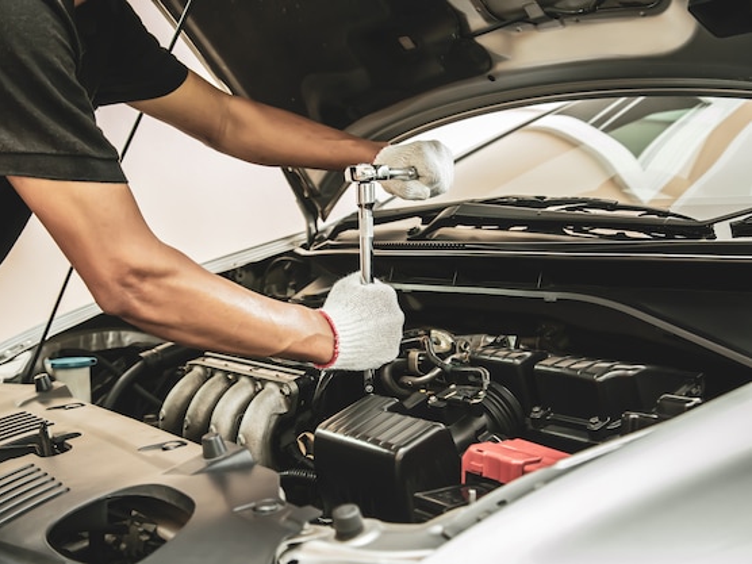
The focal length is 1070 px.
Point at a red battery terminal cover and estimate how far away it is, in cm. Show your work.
Pixel: (507, 459)
Endpoints: (461, 463), (568, 455)
Size in the image = sqrt((568 - 461)^2 + (463 - 455)^2) = 107 px
Physical size ≈ 15.0 cm
Depth = focal length * physical size / size in the image = 1070 * 15.0 / 107 = 150.0 cm
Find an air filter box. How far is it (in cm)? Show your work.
Pixel: (382, 459)
Endpoints: (314, 453), (459, 464)
Size in the image = sqrt((459 - 314)^2 + (464 - 453)^2) = 145 px
Physical size ≈ 20.4 cm
Depth = focal length * physical size / size in the image = 1070 * 20.4 / 145 = 150.5 cm
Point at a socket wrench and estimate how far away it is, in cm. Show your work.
Pixel: (365, 218)
Endpoints: (365, 391), (373, 167)
Size in the image = sqrt((373 - 365)^2 + (391 - 167)^2) = 224 px
Physical size ≈ 36.9 cm
Depth = focal length * physical size / size in the image = 1070 * 36.9 / 224 = 176.3 cm
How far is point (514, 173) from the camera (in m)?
2.200
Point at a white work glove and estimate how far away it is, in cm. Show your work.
Pixel: (363, 323)
Endpoints: (359, 272), (364, 369)
Size in the image = sqrt((364 - 359)^2 + (369 - 272)^2) = 97 px
Physical size ≈ 15.5 cm
Depth = focal length * physical size / size in the image = 1070 * 15.5 / 97 = 171.0 cm
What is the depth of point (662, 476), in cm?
125.1
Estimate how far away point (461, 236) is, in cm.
210.8
